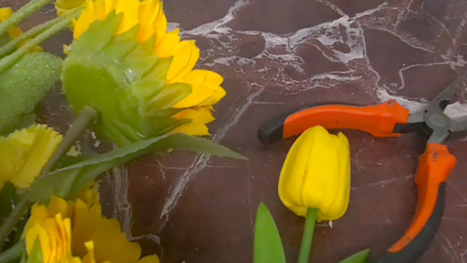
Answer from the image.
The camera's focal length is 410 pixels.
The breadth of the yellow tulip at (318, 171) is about 3.4 centimetres.
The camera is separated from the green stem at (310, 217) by 20.3 centimetres.
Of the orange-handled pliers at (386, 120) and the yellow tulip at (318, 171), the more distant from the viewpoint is the orange-handled pliers.
